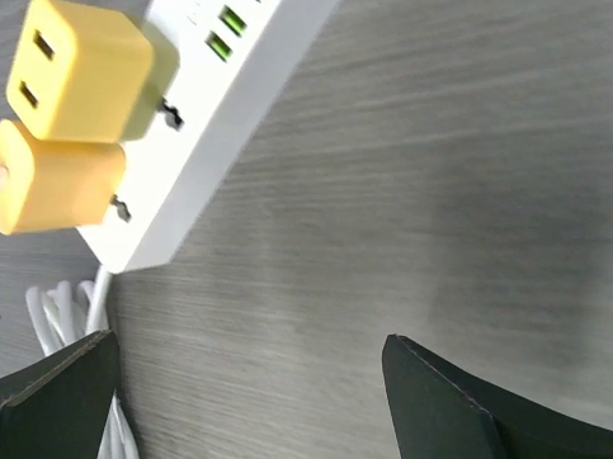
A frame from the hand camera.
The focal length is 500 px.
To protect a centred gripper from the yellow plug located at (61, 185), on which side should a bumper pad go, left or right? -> Left
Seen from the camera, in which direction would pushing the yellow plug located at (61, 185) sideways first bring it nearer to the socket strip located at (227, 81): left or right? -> Right
